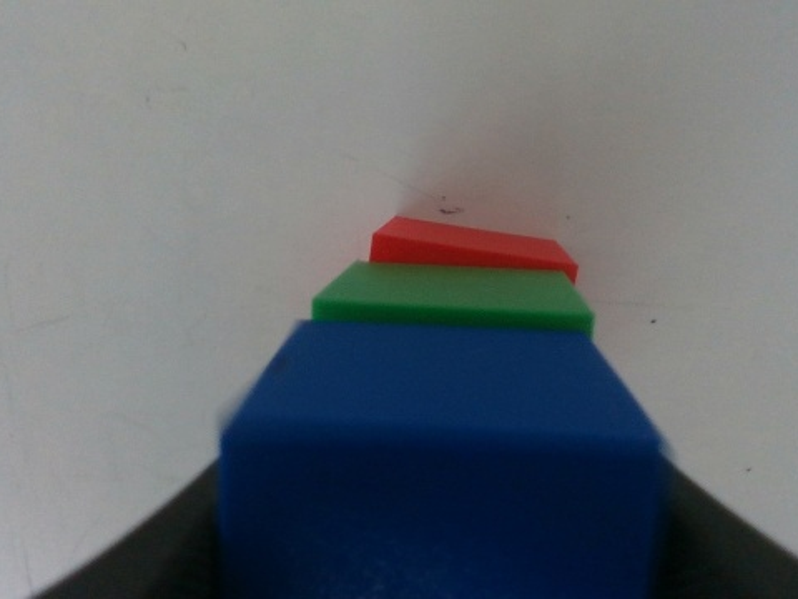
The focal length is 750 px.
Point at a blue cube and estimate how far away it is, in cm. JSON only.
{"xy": [443, 463], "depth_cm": 8.0}
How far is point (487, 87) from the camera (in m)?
0.22
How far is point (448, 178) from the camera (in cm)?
22.1
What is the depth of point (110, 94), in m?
0.23
